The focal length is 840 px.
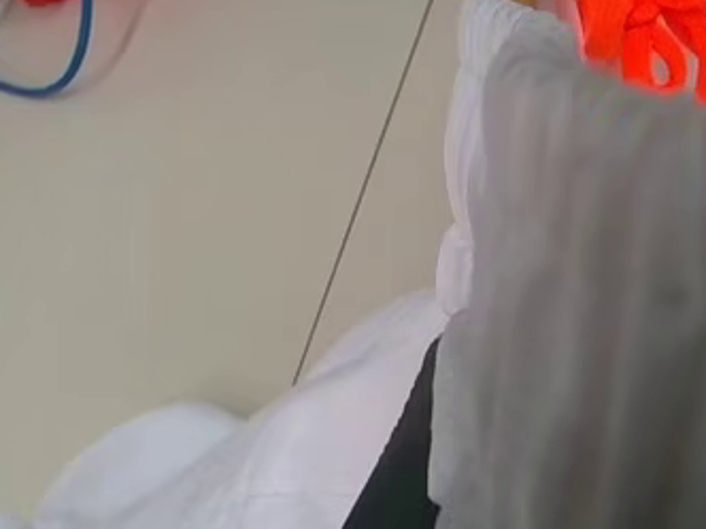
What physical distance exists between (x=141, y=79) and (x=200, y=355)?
20.1 cm

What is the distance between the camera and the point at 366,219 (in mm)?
318

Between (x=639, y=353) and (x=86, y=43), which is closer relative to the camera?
(x=639, y=353)

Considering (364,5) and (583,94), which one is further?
(364,5)

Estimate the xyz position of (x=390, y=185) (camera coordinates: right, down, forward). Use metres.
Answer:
(0.015, -0.029, 0.321)

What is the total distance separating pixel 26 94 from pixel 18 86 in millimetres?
22

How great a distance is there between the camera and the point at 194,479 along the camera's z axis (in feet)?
0.84

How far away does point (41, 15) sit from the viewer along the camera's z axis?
0.58 meters

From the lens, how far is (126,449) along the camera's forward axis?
29.0 centimetres

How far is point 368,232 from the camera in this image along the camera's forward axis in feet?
1.03

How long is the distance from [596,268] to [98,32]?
511 millimetres

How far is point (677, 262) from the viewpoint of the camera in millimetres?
64

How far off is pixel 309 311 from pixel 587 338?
24.7cm

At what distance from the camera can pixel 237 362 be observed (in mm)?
320

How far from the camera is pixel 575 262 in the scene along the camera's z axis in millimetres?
69

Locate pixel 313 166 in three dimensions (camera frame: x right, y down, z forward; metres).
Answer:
(-0.015, -0.040, 0.352)

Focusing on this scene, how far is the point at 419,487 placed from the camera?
7.4 centimetres

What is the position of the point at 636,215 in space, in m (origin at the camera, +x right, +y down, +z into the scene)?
(0.023, -0.004, 0.066)

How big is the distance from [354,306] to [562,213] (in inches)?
9.05

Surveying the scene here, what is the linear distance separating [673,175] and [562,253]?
1.2 cm
